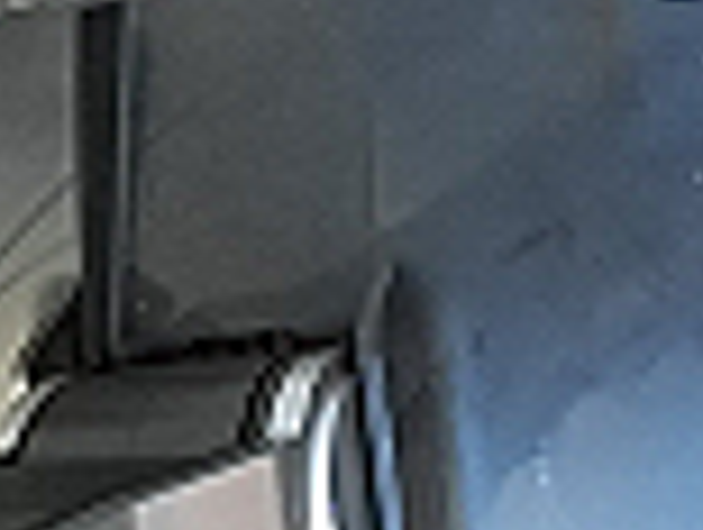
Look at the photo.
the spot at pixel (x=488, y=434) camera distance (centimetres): 39.8
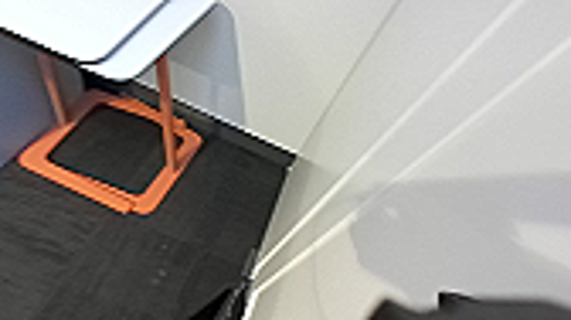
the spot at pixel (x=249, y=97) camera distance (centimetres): 118.8
